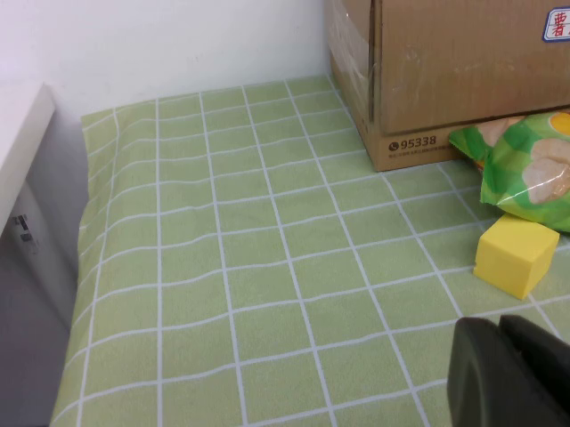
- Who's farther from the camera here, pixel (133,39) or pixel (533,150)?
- For pixel (133,39) versus pixel (533,150), the deeper object is pixel (133,39).
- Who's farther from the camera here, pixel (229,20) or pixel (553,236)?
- For pixel (229,20) versus pixel (553,236), the deeper object is pixel (229,20).
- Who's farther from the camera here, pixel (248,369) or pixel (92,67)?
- For pixel (248,369) versus pixel (92,67), the deeper object is pixel (92,67).
